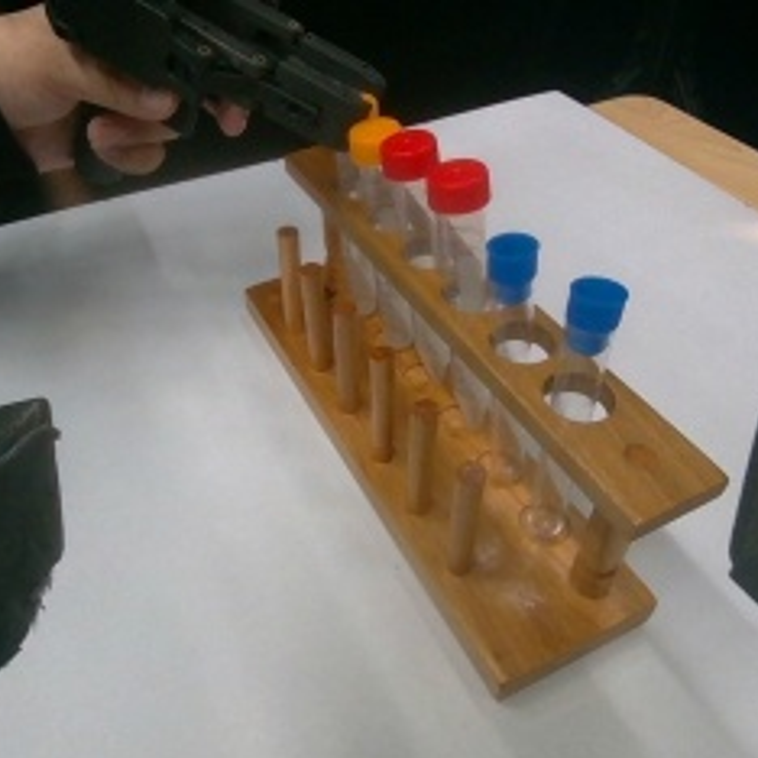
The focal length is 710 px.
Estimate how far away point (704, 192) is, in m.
0.462
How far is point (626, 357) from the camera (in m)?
0.358
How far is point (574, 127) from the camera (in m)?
0.532
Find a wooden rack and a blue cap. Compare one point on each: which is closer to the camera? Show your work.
Wooden rack: at (536, 600), depth ≈ 25.1 cm
Blue cap: at (597, 299), depth ≈ 20.1 cm
Compare the depths: 20.1 < 25.1
Answer: blue cap
